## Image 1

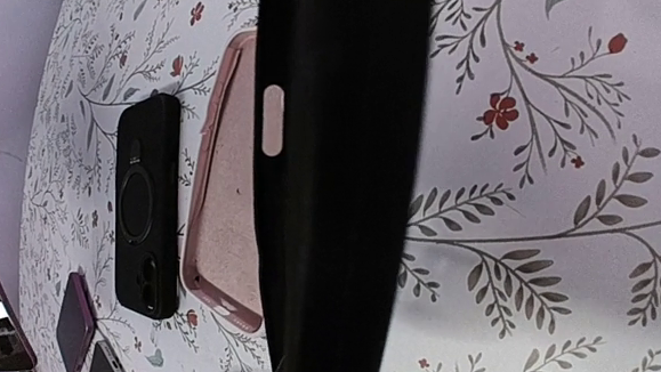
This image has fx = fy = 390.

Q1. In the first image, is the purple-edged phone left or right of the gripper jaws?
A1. Left

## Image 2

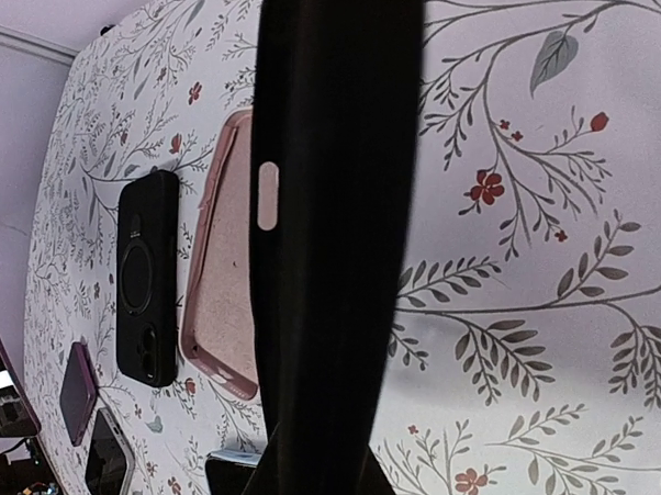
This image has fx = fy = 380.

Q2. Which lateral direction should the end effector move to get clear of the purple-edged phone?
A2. Right

